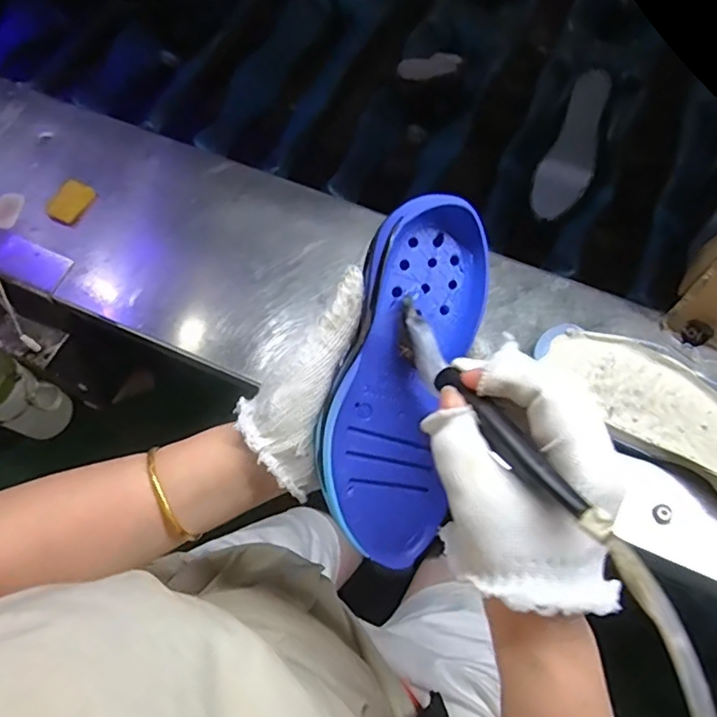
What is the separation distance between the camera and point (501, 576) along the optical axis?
24.1 centimetres

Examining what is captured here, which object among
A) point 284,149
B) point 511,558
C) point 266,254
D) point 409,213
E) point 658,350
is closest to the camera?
point 511,558

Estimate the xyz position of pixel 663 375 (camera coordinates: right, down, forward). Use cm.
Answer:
(28.8, 1.6, 52.9)

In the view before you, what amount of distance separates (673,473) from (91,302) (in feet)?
1.998

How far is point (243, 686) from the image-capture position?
0.740 ft

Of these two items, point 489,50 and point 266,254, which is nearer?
point 266,254

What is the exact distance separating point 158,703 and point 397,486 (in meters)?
0.180

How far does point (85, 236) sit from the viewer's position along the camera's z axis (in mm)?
651

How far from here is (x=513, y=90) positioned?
888mm

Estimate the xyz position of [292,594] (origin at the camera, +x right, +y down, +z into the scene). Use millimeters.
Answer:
(-51, 182, 431)

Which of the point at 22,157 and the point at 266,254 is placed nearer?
the point at 266,254

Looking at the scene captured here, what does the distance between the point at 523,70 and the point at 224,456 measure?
841mm

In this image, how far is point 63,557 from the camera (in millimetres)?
307

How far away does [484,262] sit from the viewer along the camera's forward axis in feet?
1.093

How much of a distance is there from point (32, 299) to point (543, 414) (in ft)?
2.007

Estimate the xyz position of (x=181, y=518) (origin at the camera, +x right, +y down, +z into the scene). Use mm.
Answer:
(-106, 96, 334)

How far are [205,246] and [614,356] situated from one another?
449 millimetres

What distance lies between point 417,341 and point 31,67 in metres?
0.830

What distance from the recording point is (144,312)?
0.606 m

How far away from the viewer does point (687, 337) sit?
0.554 m

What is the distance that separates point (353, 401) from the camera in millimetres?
329

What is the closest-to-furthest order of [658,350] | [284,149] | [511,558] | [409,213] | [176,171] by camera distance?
[511,558], [409,213], [658,350], [176,171], [284,149]

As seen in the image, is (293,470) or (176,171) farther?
(176,171)
